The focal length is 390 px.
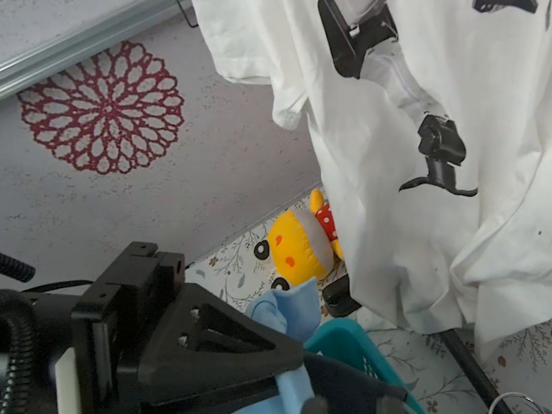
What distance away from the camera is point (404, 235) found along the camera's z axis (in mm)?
448

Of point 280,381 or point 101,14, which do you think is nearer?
point 280,381

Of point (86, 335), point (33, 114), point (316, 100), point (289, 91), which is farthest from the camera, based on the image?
point (33, 114)

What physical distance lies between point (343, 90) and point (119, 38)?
360 mm

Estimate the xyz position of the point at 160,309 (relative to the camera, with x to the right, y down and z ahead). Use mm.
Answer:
(-60, 52, 230)

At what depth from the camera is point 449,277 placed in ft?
1.46

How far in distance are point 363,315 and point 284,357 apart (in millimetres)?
348

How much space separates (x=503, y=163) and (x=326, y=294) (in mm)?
298

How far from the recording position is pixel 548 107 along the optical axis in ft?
0.93

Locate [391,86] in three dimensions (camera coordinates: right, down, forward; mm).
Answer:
(111, -107, 356)

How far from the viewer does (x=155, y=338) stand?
208 millimetres

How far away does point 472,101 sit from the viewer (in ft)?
1.04

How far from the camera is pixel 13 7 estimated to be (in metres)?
0.55

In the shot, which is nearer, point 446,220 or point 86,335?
point 86,335

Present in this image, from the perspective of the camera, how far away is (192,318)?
22.7 centimetres

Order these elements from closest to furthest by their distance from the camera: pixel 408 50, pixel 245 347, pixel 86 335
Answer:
pixel 86 335
pixel 245 347
pixel 408 50

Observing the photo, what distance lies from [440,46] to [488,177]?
0.478 feet

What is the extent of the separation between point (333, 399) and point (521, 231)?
0.764ft

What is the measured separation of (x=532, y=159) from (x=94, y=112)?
59.7 centimetres

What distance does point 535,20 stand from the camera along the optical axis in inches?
10.00

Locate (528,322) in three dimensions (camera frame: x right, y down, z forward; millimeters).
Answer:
(281, 120, 390)

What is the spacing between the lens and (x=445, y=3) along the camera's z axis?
271 mm
